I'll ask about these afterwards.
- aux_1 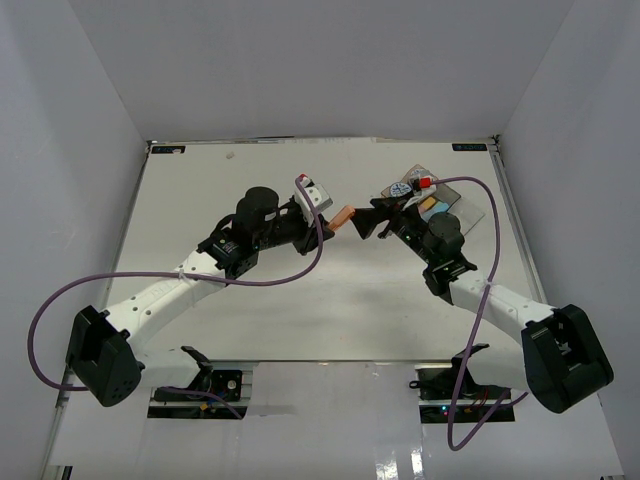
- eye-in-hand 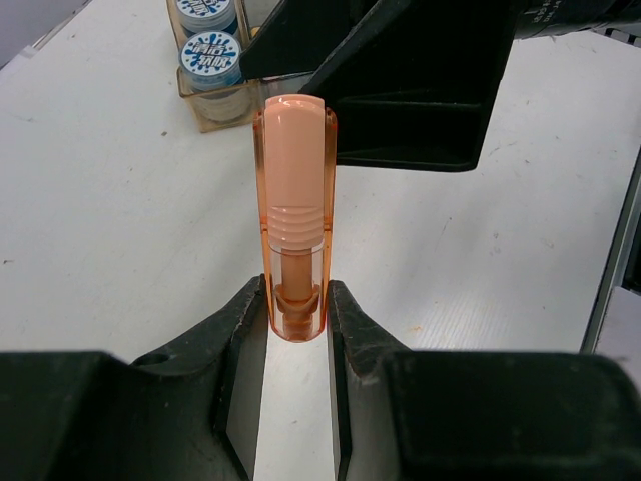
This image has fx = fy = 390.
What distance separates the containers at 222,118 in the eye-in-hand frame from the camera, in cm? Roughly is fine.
Roughly 43 centimetres.
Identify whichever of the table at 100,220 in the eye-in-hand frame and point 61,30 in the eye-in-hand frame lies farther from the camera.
It would be point 61,30 in the eye-in-hand frame.
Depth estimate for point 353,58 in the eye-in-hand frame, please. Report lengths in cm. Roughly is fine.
Close to 13 centimetres.
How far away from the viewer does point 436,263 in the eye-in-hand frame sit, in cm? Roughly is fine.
That's 39 centimetres.
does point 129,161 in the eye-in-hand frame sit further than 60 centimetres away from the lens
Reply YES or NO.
NO.
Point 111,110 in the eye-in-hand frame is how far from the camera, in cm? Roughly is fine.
That's 46 centimetres.
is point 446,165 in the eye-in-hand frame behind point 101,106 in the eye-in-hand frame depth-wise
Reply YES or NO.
NO.
